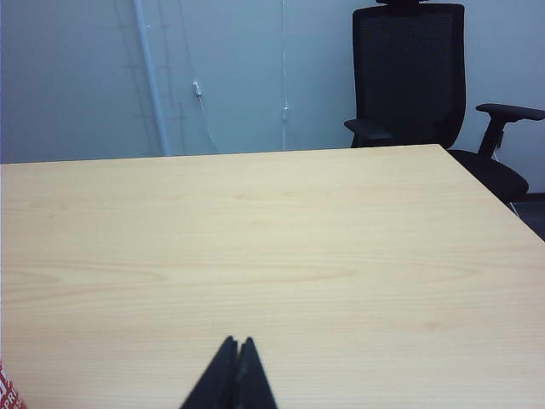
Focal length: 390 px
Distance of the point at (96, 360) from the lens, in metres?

0.306m

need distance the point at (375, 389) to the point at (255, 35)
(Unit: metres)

1.691m

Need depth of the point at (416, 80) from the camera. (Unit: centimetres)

146.2cm

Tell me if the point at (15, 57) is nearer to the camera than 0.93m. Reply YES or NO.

NO

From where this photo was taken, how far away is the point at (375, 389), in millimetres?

269mm

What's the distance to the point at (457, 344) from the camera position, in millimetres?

301mm

